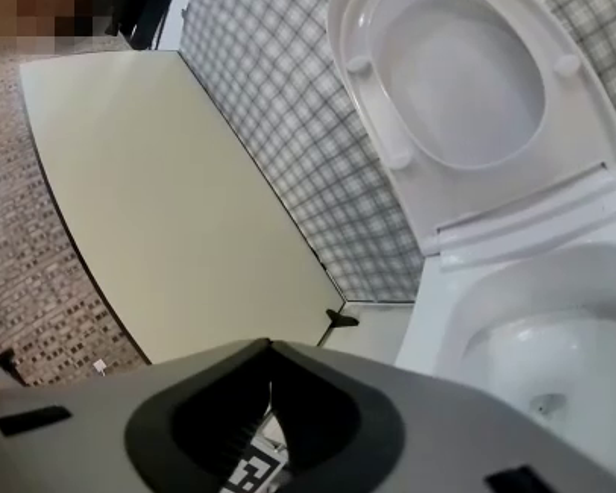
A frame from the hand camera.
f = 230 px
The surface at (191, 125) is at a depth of eighty-seven centimetres.
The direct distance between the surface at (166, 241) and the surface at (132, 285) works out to nineteen centimetres.
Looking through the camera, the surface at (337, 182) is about eighty-three centimetres away.
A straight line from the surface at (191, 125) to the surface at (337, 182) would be seventy centimetres long.
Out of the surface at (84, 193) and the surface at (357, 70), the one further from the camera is the surface at (84, 193).
